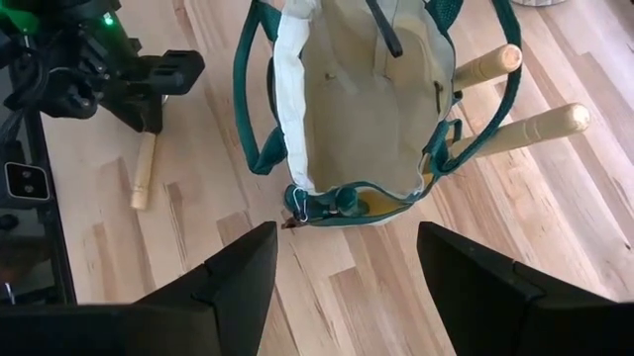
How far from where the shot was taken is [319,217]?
9.18 inches

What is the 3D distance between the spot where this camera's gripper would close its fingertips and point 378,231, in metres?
0.248

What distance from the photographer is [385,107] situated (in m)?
0.373

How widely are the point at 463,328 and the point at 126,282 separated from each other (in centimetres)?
39.6

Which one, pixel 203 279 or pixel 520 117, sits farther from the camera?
pixel 520 117

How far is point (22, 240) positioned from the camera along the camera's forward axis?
0.388 meters

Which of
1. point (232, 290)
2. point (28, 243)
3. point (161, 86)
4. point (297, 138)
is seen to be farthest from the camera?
point (28, 243)

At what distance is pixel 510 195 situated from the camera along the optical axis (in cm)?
34.3

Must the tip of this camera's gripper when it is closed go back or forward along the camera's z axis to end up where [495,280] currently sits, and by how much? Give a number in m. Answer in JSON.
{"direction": "back", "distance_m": 0.042}

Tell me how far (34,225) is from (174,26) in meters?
0.306

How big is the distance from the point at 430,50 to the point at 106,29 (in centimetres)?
27.3

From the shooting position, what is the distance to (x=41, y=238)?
384 mm

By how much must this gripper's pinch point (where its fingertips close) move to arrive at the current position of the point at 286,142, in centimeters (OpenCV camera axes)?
(-3.7, -4.4, 12.6)

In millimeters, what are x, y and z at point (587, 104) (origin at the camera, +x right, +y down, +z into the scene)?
(293, -82, 352)

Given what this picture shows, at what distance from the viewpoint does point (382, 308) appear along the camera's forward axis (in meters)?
0.334

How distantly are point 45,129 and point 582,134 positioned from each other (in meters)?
0.650

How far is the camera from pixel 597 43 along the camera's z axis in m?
0.363

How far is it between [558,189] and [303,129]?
285 millimetres

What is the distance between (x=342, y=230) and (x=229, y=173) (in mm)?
148

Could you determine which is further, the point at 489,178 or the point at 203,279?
the point at 489,178

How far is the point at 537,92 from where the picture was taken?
36.0cm

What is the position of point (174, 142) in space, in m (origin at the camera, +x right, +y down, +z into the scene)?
(-0.182, -0.043, 0.392)

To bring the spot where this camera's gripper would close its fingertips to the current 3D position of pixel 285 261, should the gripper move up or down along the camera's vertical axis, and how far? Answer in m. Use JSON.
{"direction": "down", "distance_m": 0.073}

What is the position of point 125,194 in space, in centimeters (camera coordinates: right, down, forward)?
(-24.0, 2.0, 38.6)

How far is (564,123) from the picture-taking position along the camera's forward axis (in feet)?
0.547

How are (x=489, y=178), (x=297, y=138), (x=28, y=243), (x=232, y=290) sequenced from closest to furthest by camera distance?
(x=232, y=290) → (x=297, y=138) → (x=489, y=178) → (x=28, y=243)

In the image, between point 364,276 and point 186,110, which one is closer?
point 364,276
